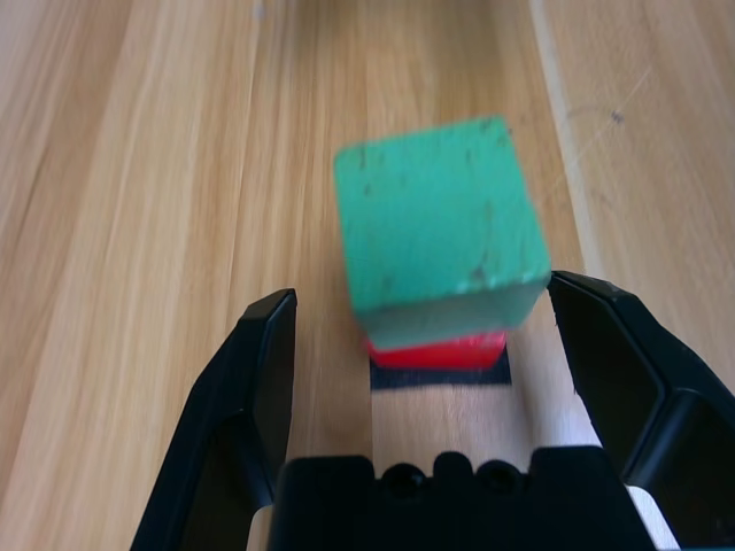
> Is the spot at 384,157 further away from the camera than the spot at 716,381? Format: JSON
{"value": true}
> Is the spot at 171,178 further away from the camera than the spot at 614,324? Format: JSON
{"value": true}
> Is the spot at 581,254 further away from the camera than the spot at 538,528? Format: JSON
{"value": true}
